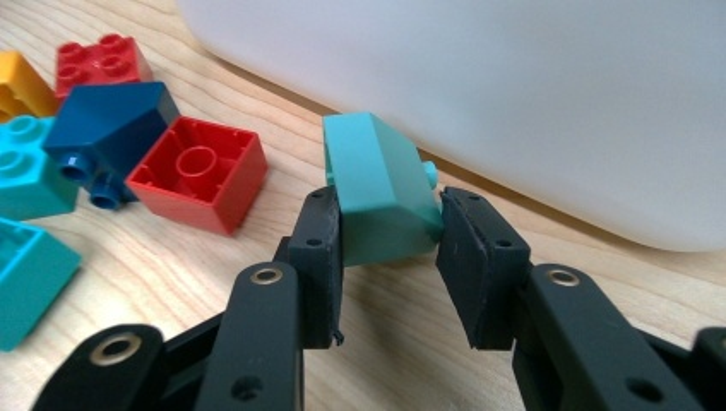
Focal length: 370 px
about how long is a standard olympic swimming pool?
an olympic swimming pool is 50 metres long.
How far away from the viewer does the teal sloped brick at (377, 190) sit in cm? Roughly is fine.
9 cm, roughly.
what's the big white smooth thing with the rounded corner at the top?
looks like a plastic bin or tub
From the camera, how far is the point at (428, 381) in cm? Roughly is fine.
It's about 10 cm away.
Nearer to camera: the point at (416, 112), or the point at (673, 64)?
It looks like the point at (673, 64) is nearer.
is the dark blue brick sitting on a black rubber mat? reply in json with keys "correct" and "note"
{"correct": false, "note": "the dark blue brick is on a light wood-grain surface, not a black rubber mat"}
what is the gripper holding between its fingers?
a teal sloped toy brick is between the gripper's fingers.
